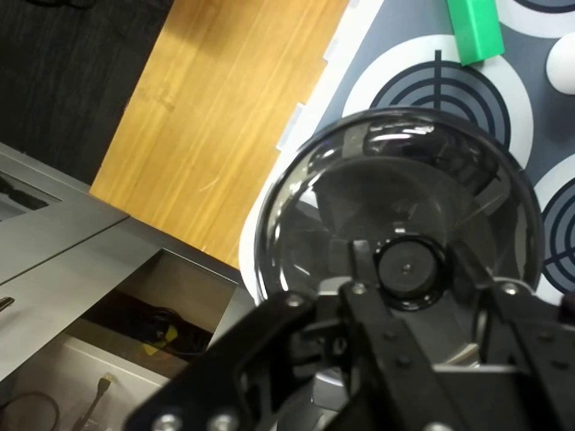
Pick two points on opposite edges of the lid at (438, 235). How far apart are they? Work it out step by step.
Actual span: about 11.6 cm
Edges: (278, 179), (540, 272)
Span in pixels = sqrt((540 - 278)^2 + (272 - 179)^2) = 278 px
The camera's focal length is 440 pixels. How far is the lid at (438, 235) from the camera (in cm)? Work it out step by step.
Distance = focal length * actual span / span in pixels = 440 * 11.6 / 278 = 18.4 cm
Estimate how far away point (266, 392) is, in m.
0.10
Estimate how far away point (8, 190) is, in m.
1.10
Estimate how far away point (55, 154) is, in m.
1.18
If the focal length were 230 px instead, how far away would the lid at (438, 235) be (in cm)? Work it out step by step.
Distance = focal length * actual span / span in pixels = 230 * 11.6 / 278 = 9.6 cm
